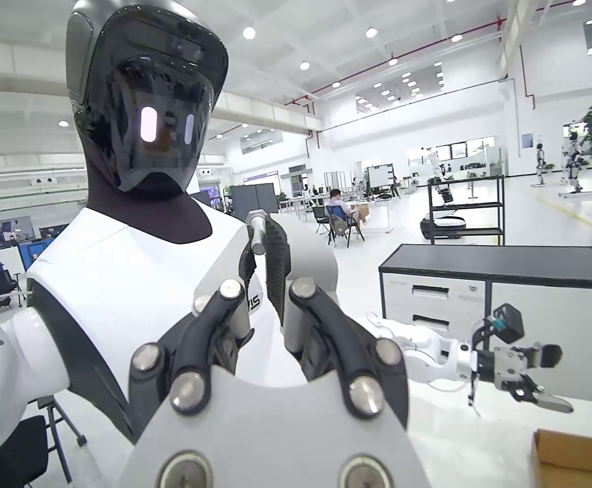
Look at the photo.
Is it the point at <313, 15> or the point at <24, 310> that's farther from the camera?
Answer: the point at <313, 15>
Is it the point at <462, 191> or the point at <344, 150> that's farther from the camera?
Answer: the point at <344, 150>
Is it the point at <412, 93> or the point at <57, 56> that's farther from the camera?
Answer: the point at <412, 93>
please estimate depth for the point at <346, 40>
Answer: approximately 4.32 m
